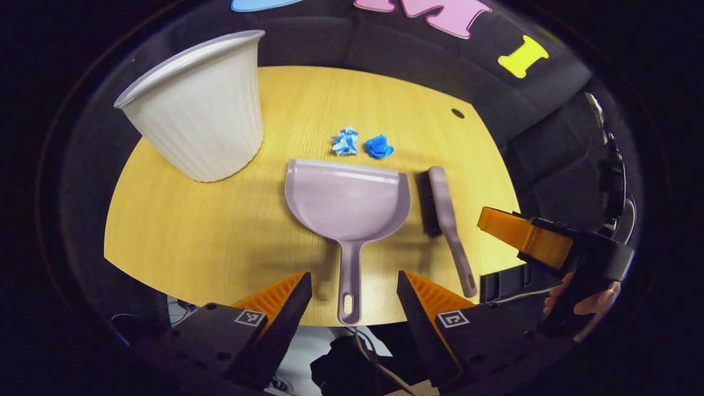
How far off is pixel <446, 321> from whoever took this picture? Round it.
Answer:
Roughly 6 centimetres from the viewpoint.
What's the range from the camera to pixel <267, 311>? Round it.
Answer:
I'd estimate 8 centimetres.
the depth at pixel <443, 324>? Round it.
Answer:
Maybe 6 centimetres.
